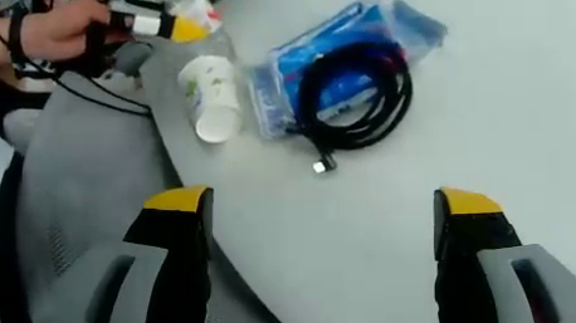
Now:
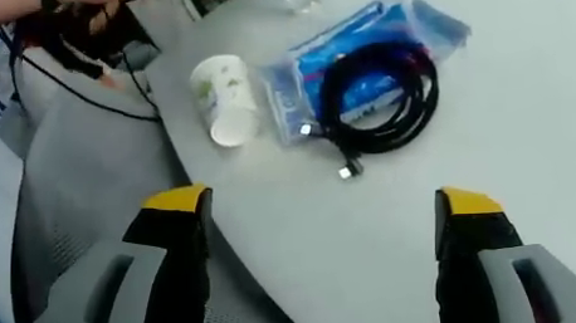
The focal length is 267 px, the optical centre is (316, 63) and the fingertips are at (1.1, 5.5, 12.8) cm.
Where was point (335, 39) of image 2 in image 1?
[315, 40]
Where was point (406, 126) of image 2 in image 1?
[380, 123]
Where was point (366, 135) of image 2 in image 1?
[341, 132]
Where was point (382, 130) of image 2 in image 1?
[356, 127]
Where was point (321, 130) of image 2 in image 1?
[297, 126]
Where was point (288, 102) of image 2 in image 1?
[268, 100]
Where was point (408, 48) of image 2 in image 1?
[384, 48]
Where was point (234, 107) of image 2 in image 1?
[217, 105]
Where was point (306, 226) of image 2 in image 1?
[284, 219]
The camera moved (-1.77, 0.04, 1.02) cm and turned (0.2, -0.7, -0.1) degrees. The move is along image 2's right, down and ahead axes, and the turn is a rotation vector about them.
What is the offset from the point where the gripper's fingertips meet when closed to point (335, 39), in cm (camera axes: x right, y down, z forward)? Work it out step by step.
Same point in image 1: (315, 40)
Lens distortion: small
With the camera's turn undone = (315, 40) rotated by (-0.2, 0.7, 0.1) degrees = (318, 41)
Disparity in x = 318 - 335 = -17 px
Pixels from centre = 318 - 316 = 2 px
Depth = (focal length * move right - pixels from centre * move ahead) / disparity = (267 * (-1.77) - 2 * 1.02) / (-17) = (-472.59 - 2.04) / (-17) = -474.63 / (-17) = 27.9 cm
Right of the camera = (x - centre x) * depth / focal length = (335 - 316) * 27.9 / 267 = 2.0 cm
Down from the camera = (y - centre y) * depth / focal length = (39 - 63) * 27.9 / 267 = -2.5 cm
Offset = (right, down, depth) - fingertips = (2.0, -2.5, 27.9) - (1.1, 5.5, 12.8) = (0.9, -8.0, 15.1) cm
If I closed now, would that point be between the fingertips? no
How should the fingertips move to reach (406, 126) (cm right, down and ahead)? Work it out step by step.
Same point in image 1: (380, 123)
Lens distortion: too large to triangulate
Estimated depth ~ 19.8 cm
Right of the camera ~ 7.1 cm
Down from the camera ~ 4.9 cm
Offset = (right, down, depth) - fingertips = (7.1, 4.9, 19.8) - (1.1, 5.5, 12.8) = (6.0, -0.6, 7.0) cm
If I closed now, would that point be between the fingertips? no
